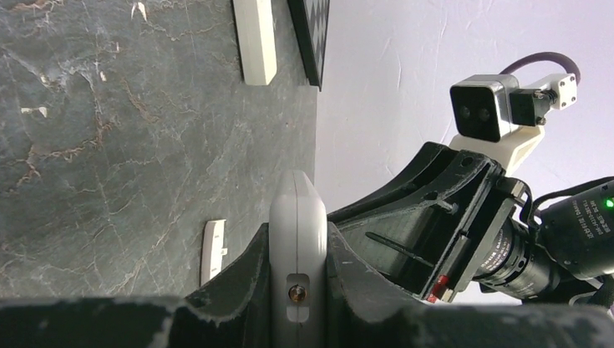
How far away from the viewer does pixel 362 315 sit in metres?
0.060

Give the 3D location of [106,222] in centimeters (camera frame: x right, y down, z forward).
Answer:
(-8.2, 2.0, 14.6)

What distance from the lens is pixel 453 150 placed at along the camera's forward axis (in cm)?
25.3

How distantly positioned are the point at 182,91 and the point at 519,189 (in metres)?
0.207

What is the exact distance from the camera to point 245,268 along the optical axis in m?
0.096

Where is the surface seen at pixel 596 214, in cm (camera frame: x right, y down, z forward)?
(19.0, 2.7, 23.5)

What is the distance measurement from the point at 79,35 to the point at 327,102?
652mm

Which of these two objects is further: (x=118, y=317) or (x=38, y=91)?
(x=38, y=91)

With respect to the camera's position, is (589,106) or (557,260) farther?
(589,106)

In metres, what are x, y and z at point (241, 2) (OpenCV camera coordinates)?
(-0.047, -0.122, 0.260)

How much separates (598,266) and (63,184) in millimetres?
307

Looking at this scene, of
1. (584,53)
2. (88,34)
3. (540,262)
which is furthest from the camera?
(584,53)

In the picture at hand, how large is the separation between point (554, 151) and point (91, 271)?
0.820 metres

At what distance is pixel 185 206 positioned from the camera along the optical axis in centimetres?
21.0

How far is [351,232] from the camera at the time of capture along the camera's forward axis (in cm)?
21.6

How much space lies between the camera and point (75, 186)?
0.424 ft

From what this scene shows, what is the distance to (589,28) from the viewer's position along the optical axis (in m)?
0.673

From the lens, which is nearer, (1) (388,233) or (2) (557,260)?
(1) (388,233)

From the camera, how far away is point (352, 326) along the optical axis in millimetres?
64

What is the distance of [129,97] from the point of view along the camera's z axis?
0.157 meters

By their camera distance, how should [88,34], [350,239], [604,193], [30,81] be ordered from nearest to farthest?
[30,81]
[88,34]
[350,239]
[604,193]

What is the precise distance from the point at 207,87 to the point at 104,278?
0.133 meters

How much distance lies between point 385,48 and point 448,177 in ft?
1.864
